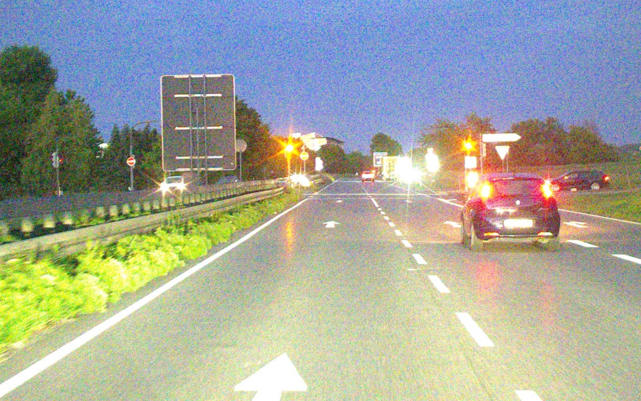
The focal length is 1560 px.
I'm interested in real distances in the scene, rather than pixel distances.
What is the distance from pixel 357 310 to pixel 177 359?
485 centimetres

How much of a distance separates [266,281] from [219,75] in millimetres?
32649

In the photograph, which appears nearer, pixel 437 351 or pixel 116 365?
pixel 116 365

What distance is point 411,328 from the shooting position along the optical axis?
1542 cm

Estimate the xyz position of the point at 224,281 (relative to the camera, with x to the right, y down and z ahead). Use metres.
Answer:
(-1.32, 1.11, 21.57)

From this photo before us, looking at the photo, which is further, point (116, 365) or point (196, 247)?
point (196, 247)

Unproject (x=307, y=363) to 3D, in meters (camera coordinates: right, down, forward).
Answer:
(-0.11, 1.31, 12.63)

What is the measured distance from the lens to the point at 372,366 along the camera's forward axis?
12529 mm

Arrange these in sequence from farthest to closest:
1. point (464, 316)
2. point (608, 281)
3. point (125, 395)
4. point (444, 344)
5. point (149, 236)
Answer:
point (149, 236), point (608, 281), point (464, 316), point (444, 344), point (125, 395)

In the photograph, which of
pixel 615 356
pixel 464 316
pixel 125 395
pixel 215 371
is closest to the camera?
pixel 125 395

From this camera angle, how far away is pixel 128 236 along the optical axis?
23.6 m

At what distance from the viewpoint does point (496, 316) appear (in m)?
16.6

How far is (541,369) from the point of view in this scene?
12.3m

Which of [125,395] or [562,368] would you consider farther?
[562,368]

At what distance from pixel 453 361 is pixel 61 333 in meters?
4.06

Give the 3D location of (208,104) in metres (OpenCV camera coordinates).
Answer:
(-3.87, -3.29, 53.89)

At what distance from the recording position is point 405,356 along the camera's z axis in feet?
42.9

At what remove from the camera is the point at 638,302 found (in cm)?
1834

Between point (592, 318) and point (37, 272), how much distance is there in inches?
227

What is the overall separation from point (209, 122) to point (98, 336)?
3960 cm

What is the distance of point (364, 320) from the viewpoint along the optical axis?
16215 mm

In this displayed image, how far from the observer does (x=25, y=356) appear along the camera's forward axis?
13.0m

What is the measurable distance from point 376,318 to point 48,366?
490cm
